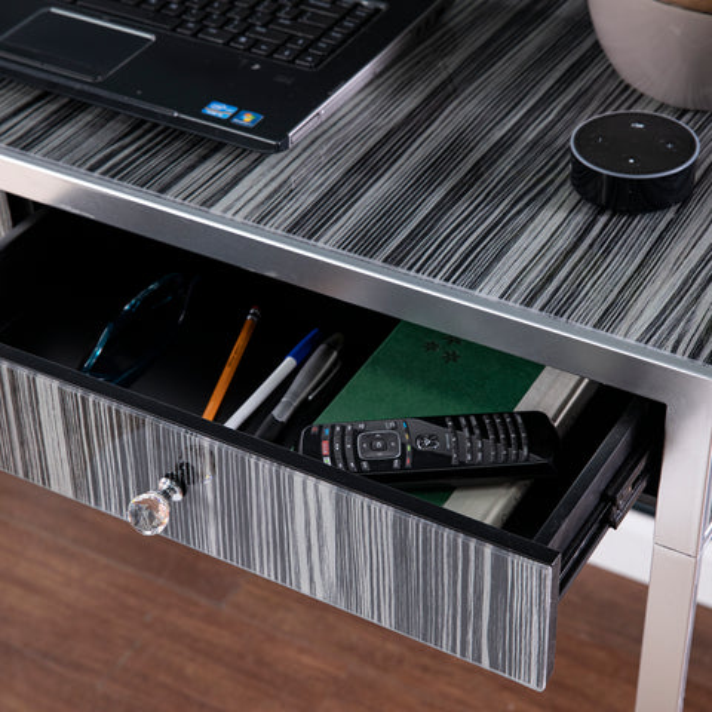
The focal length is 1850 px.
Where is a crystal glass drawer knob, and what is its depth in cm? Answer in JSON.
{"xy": [155, 508], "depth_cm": 119.6}
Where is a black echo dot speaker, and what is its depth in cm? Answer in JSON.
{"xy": [634, 160], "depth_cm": 118.6}
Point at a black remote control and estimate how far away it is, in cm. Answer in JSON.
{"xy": [439, 450], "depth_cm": 119.3}
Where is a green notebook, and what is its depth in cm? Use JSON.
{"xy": [432, 381], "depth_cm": 129.6}
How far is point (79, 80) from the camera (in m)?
1.304
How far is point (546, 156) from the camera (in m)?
1.251
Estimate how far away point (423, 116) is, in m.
1.294
